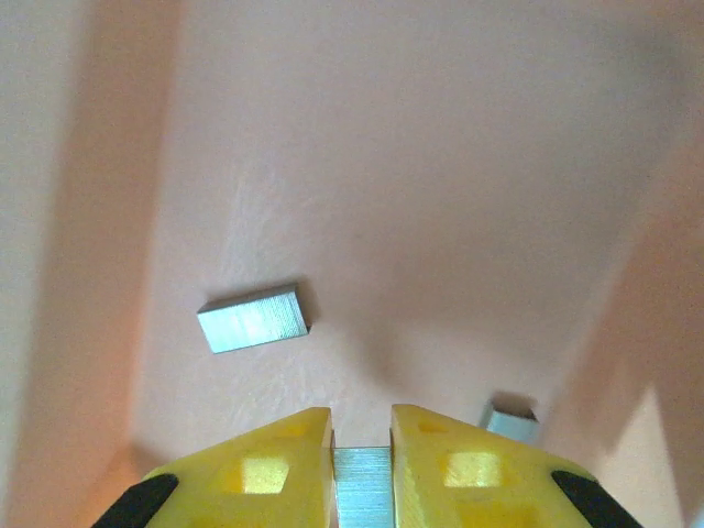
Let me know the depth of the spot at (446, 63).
0.096 m.
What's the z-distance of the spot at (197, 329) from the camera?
The depth is 0.120 m.
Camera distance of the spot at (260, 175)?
The camera is 0.106 m from the spot at (260, 175).
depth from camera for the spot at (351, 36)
I'd estimate 0.096 m.
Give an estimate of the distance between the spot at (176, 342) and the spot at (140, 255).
It's about 0.026 m.
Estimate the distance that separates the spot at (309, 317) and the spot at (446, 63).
0.070 m
